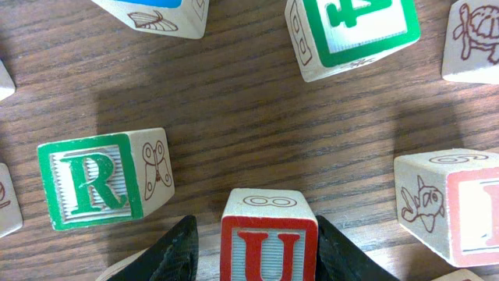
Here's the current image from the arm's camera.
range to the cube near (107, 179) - 8 cm.
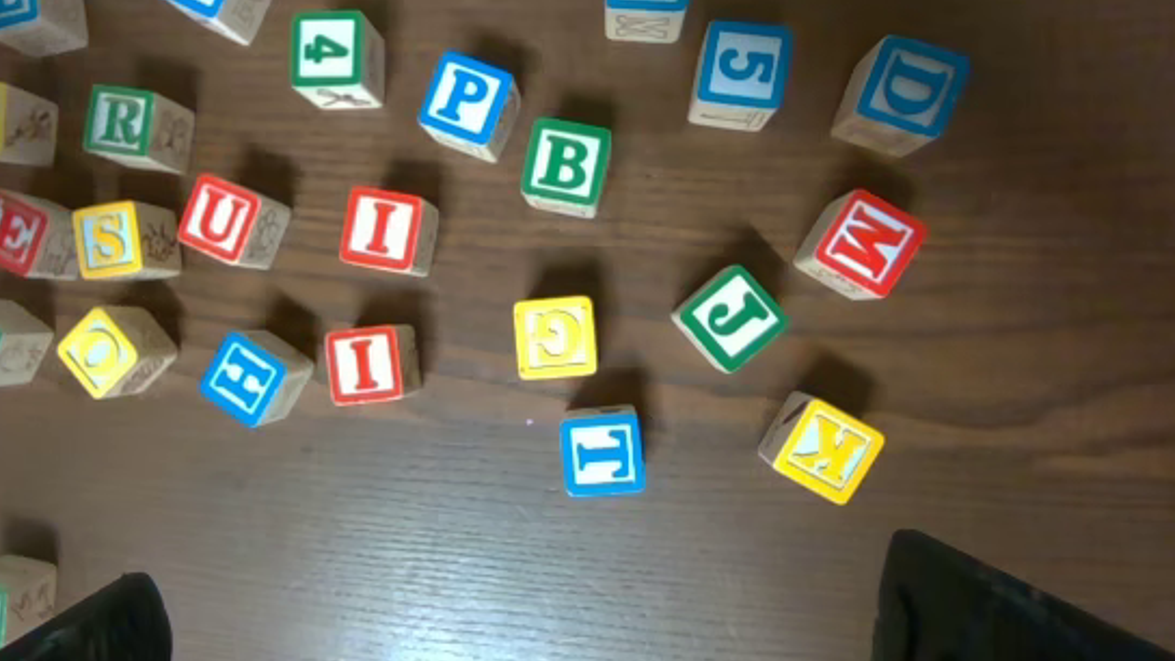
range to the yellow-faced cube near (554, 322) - 27 cm.
